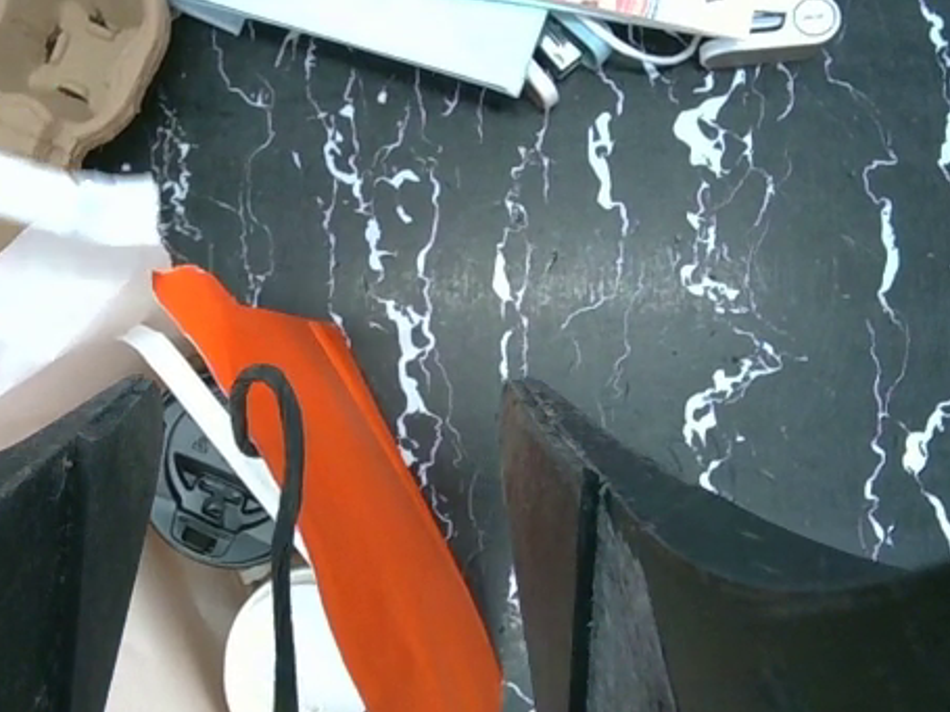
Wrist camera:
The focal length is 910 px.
<question>Along the approach direction, how far is the white-lidded cup seen at <328, 706> past the fingertips? A rough figure will do. Don't use digits.</question>
<answer>One inch</answer>
<question>The orange bag seen at <410, 633> sits on which side of the fingers, left or right?</question>
<answer>Right</answer>
